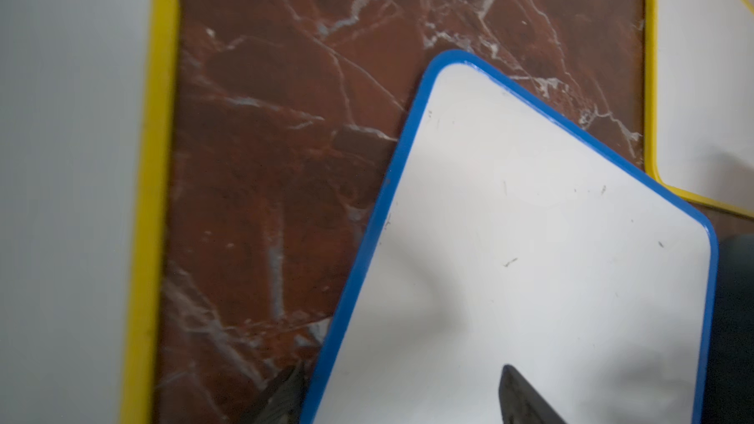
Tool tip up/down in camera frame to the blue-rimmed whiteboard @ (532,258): up
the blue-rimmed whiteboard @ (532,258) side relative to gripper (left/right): right
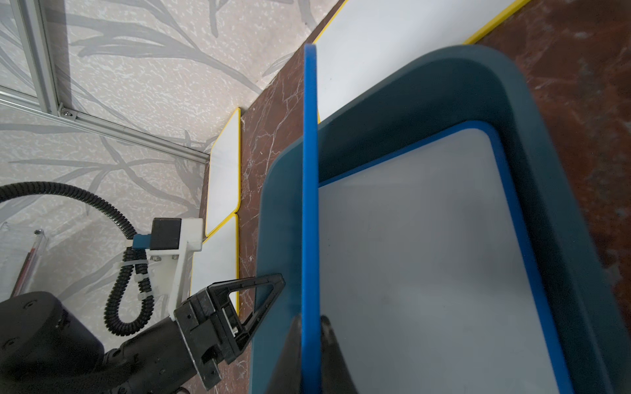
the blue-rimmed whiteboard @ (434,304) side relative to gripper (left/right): right
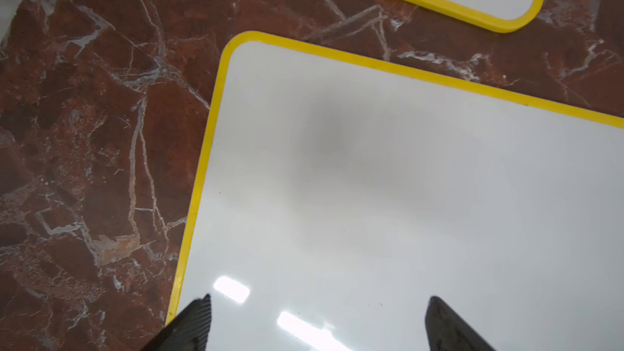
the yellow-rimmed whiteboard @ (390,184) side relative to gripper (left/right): right
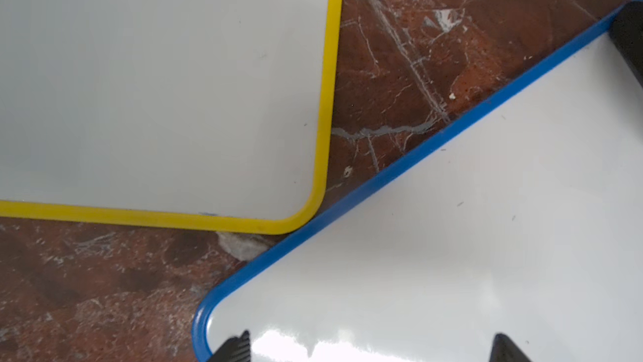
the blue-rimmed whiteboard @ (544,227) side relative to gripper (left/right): right
